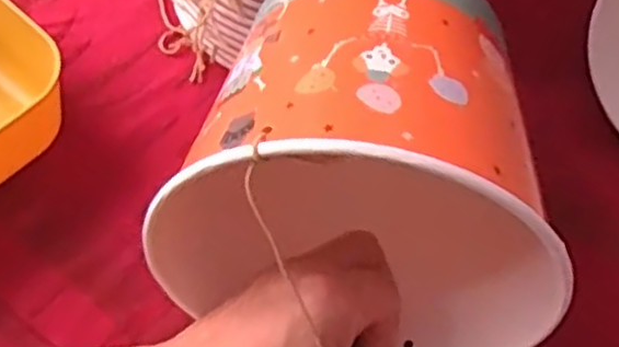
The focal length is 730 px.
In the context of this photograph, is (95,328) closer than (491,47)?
No

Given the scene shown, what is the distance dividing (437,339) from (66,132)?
23.4cm

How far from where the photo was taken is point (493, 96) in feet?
0.946

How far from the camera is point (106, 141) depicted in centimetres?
41.5

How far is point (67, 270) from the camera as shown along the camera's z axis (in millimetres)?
375

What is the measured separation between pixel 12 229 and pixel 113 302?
0.071 meters

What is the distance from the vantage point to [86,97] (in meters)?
0.432

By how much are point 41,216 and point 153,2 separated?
0.559 feet

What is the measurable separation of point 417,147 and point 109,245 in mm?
205

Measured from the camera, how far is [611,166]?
437 millimetres

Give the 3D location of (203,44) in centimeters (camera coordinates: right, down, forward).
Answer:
(-6.4, -7.7, 43.0)

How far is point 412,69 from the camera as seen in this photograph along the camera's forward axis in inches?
10.72

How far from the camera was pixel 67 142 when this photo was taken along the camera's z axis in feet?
1.355

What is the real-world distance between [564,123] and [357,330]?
0.709 feet

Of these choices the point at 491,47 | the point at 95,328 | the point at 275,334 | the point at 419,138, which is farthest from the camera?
the point at 95,328

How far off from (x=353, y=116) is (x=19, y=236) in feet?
0.724

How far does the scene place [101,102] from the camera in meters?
0.431

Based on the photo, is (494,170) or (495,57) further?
(495,57)

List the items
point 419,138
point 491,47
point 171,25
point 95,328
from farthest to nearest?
point 171,25 > point 95,328 > point 491,47 > point 419,138

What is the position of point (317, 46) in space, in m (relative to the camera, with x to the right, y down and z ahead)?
(0.003, -0.050, 0.287)

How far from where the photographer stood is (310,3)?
315 mm

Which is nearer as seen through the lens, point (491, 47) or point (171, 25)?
point (491, 47)

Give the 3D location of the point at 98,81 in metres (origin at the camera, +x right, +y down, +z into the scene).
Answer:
(-0.131, -0.057, 0.441)
